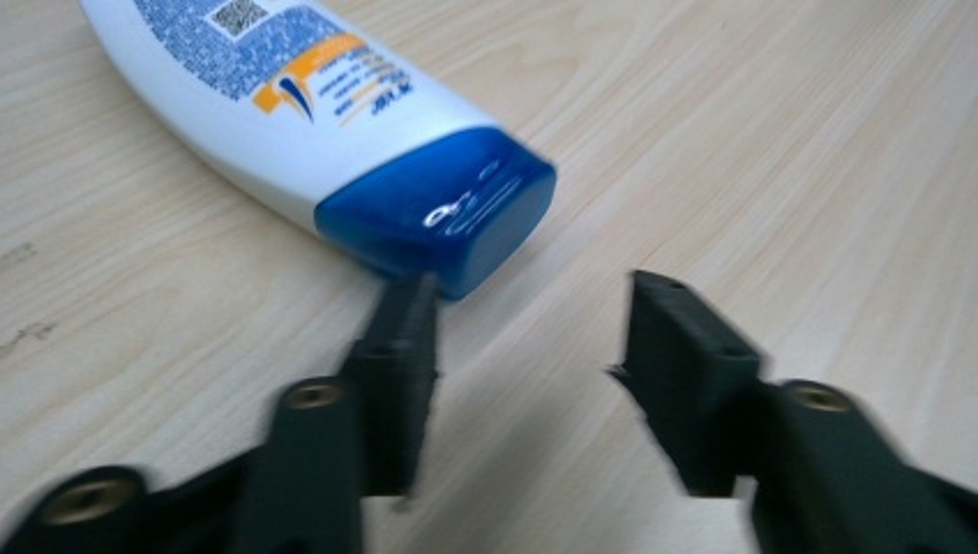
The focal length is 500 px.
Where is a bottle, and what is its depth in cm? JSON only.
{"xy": [328, 128], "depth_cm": 12.5}
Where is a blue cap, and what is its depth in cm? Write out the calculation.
Position in the image: (444, 211)
Opposite edges: (376, 267), (507, 136)
Size in the image = √((507 − 376)² + (267 − 136)²) = 185 px
Physical size ≈ 4.8 cm
Depth = focal length × physical size / size in the image = 500 × 4.8 / 185 = 13.0 cm
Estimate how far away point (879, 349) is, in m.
0.145
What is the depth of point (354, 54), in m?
0.135
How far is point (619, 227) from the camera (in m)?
0.160
